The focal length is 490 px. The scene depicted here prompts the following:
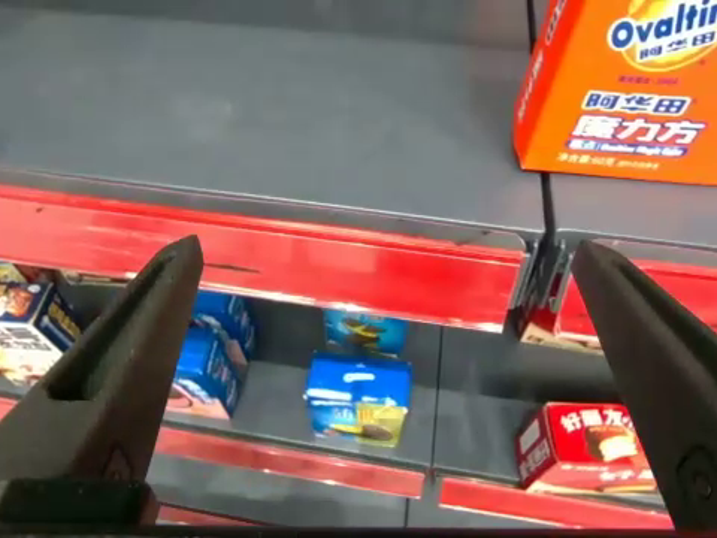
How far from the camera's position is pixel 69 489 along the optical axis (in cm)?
6.2

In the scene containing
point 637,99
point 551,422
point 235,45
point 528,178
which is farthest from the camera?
point 551,422

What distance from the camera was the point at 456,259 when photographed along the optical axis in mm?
212

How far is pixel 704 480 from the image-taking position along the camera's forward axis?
7.9 centimetres

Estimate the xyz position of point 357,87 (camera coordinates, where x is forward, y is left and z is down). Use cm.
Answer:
(27.5, 0.1, -10.2)

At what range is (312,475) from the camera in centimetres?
58.3

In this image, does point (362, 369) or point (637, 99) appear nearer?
point (637, 99)

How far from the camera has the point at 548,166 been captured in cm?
22.6

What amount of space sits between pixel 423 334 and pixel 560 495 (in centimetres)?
24.0

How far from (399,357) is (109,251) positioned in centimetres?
44.9

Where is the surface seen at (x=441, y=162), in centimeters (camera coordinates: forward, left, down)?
(24.4, -4.1, -5.3)

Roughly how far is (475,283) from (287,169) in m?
0.105

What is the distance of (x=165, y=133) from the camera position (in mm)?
253

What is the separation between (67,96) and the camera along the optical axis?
27.0cm

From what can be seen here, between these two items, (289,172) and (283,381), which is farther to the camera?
(283,381)

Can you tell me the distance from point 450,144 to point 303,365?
42.4 cm

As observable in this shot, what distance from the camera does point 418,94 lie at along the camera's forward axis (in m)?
0.272

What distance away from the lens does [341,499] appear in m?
0.640

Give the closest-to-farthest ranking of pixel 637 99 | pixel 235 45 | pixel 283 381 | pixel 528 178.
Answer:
1. pixel 637 99
2. pixel 528 178
3. pixel 235 45
4. pixel 283 381

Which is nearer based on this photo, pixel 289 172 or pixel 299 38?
pixel 289 172

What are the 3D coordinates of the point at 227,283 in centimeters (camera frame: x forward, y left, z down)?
(23.8, 6.4, 0.7)

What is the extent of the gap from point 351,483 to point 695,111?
0.521 m

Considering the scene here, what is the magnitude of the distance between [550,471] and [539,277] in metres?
0.330
